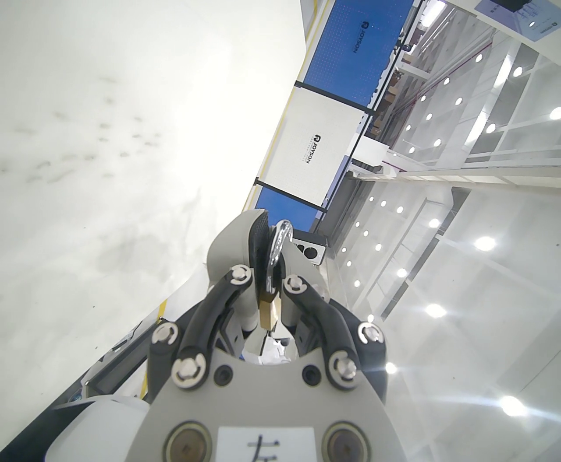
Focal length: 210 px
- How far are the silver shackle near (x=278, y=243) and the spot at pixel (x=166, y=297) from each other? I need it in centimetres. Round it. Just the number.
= 39
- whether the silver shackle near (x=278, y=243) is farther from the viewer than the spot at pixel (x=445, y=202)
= nope
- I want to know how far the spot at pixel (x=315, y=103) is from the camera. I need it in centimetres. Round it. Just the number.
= 252
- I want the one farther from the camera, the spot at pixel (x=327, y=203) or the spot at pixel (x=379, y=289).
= spot at pixel (x=379, y=289)
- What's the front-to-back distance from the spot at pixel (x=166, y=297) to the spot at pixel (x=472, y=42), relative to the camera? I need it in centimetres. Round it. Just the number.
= 368
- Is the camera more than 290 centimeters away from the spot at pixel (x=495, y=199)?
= yep
